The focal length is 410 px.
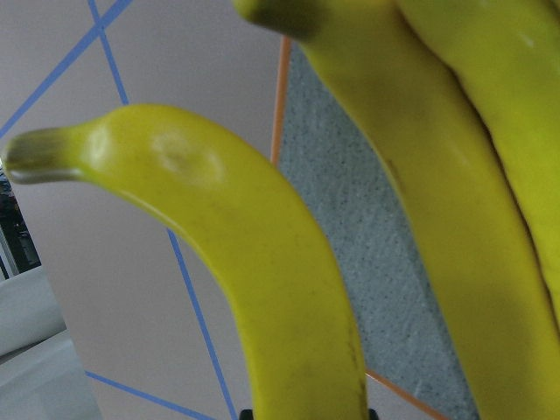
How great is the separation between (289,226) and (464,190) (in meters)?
0.06

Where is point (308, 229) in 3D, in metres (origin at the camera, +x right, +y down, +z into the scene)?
(0.009, 0.006, 0.135)

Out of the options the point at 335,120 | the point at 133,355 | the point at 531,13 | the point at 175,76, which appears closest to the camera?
the point at 531,13

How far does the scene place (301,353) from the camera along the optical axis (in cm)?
13.0

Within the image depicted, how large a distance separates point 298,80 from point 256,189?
6.4 cm

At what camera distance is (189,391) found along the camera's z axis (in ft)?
1.48

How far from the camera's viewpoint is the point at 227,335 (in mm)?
369

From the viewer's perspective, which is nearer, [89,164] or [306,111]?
[89,164]

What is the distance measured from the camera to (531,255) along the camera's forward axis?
0.13m

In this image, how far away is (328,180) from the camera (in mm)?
176

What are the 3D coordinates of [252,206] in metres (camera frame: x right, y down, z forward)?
(-0.009, -0.002, 0.128)

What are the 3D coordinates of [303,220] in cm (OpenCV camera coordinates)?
(0.8, 0.3, 13.5)

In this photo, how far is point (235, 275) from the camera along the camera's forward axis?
0.13 metres

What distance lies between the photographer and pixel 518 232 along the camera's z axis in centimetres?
12.7

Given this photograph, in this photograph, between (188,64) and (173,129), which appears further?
(188,64)

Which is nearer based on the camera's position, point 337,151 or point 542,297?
point 542,297

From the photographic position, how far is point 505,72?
106 millimetres

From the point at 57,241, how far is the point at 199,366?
303 millimetres

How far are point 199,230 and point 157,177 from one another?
0.073 ft

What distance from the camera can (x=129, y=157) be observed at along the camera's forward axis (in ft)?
0.43

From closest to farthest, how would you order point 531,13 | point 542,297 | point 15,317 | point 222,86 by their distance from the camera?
point 531,13, point 542,297, point 222,86, point 15,317

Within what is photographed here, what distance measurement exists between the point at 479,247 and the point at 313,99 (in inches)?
3.40
